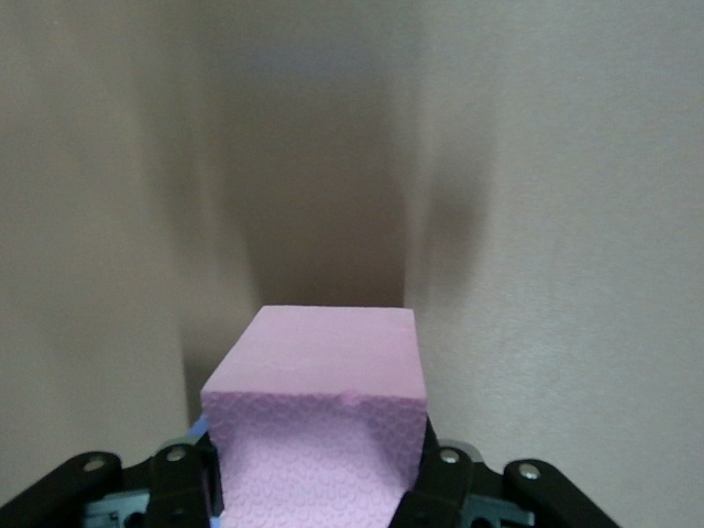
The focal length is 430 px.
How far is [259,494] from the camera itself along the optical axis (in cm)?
12.1

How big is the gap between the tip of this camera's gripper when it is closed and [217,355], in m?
0.079

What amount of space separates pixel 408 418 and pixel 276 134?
12.4 centimetres

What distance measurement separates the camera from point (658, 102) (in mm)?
148

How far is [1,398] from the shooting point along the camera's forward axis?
0.829ft

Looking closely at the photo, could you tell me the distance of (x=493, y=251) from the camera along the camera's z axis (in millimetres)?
173

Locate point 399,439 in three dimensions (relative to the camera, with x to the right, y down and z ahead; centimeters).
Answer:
(1.2, 4.5, 11.1)

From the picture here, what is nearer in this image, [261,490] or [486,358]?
[261,490]

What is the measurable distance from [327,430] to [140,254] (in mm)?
143

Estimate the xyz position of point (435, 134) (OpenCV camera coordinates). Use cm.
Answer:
(3.1, -5.2, 16.5)

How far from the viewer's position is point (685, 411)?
0.176 meters

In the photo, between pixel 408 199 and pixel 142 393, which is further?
pixel 142 393

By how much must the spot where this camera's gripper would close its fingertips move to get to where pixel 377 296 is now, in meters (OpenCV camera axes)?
(0.020, -0.050, 0.024)

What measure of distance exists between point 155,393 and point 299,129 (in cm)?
16.0

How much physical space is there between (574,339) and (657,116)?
0.292 ft

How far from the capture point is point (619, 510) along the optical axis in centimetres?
19.5

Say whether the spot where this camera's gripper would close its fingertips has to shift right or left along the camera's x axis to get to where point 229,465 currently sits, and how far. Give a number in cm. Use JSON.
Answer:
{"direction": "left", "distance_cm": 2.5}

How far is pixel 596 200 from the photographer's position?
0.526 ft

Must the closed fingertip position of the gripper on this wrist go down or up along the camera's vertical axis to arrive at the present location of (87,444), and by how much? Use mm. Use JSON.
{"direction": "down", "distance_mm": 42}

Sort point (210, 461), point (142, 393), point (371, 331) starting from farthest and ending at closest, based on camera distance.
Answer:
point (142, 393)
point (371, 331)
point (210, 461)

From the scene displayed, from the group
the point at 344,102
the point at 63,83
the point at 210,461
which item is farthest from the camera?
the point at 63,83

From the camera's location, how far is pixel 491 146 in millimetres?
162

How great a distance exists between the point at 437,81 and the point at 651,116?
7.6cm

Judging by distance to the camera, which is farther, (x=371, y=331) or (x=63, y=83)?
(x=63, y=83)

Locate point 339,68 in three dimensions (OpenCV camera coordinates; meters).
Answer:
(-0.006, -0.077, 0.164)

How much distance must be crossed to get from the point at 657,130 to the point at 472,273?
0.082m

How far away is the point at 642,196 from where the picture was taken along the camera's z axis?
15.7 centimetres
